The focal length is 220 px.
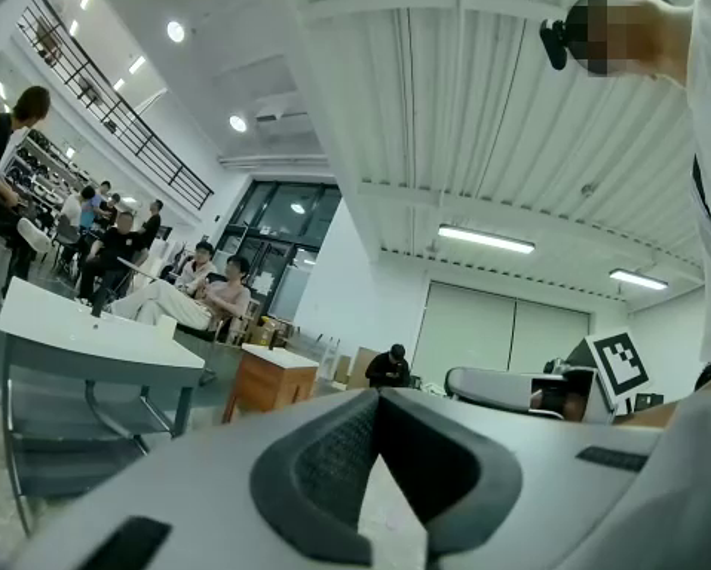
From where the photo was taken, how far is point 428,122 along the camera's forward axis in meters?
1.546

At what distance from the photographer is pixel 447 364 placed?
3.639 metres

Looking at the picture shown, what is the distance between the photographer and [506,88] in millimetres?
1013

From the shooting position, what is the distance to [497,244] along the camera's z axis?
225.5 cm

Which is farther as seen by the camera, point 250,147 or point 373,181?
point 250,147

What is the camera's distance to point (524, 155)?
4.736 feet

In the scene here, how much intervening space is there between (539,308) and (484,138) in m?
3.624

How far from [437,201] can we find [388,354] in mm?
2002

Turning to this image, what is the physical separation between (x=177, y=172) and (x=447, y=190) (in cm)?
675.2

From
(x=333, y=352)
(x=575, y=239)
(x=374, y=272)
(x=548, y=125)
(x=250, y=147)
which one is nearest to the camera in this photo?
(x=548, y=125)

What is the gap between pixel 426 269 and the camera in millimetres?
4078

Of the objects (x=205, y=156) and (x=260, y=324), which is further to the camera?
(x=205, y=156)

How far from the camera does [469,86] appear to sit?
1130 mm

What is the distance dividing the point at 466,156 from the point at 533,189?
2.601 feet

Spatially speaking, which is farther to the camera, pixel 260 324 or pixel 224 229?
pixel 224 229

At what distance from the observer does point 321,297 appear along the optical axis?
4.357m

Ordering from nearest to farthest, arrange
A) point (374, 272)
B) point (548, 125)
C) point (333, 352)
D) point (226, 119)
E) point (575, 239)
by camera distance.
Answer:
point (548, 125) → point (575, 239) → point (333, 352) → point (374, 272) → point (226, 119)

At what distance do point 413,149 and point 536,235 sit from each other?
6.520 feet

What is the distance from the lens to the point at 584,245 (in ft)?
6.877

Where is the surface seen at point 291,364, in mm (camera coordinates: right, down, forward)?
(-472, 583, 1588)

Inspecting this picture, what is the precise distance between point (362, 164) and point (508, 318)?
365.9 cm

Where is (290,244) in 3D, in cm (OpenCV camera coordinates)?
(-160.0, -98.5, 533.5)

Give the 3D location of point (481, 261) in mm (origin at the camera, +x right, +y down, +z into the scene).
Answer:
(2178, -388, 3501)
